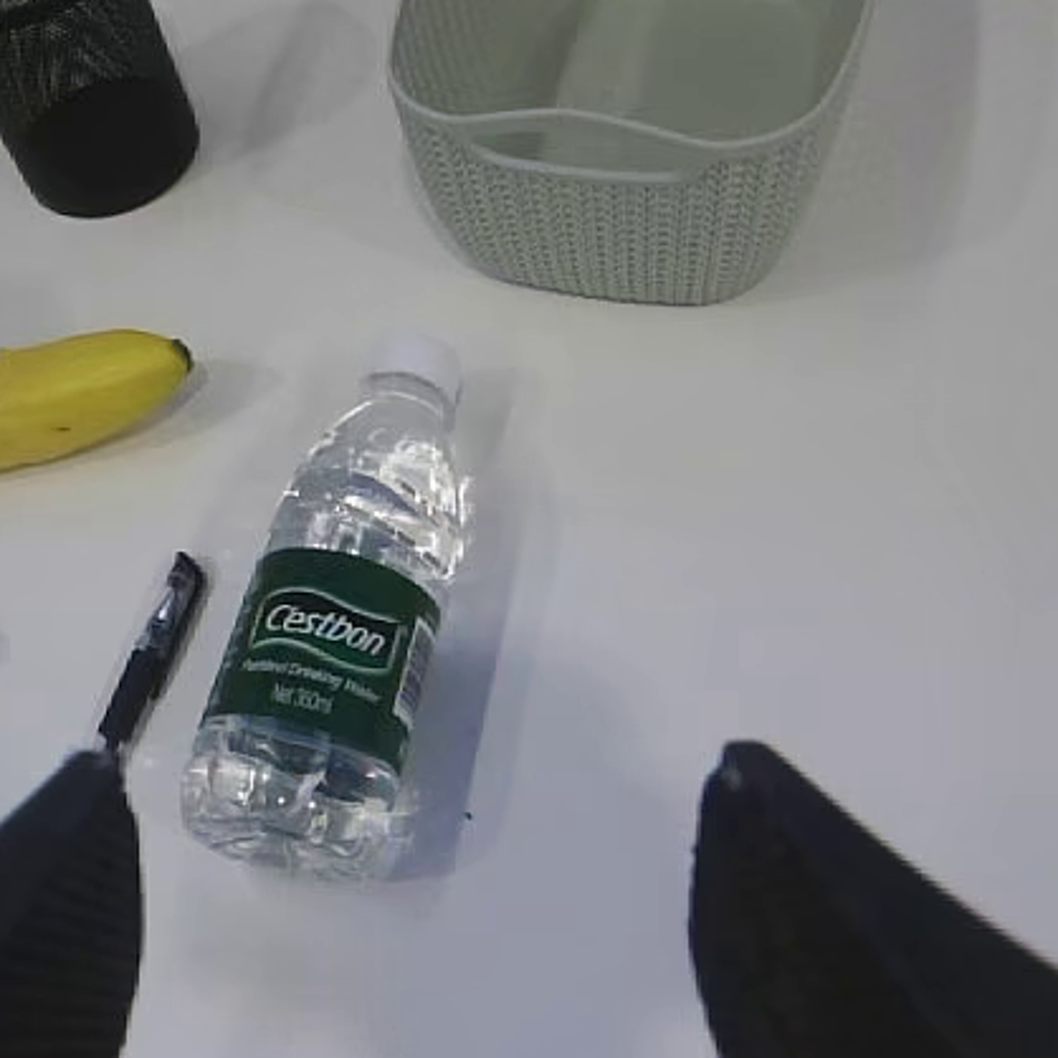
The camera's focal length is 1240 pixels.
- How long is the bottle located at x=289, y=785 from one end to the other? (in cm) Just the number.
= 16.9
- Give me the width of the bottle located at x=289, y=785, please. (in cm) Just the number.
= 5.6
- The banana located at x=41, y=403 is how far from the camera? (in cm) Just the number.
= 43.9
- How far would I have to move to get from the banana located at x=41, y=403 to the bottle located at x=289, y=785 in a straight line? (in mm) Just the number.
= 183
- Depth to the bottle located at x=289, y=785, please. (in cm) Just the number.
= 33.3
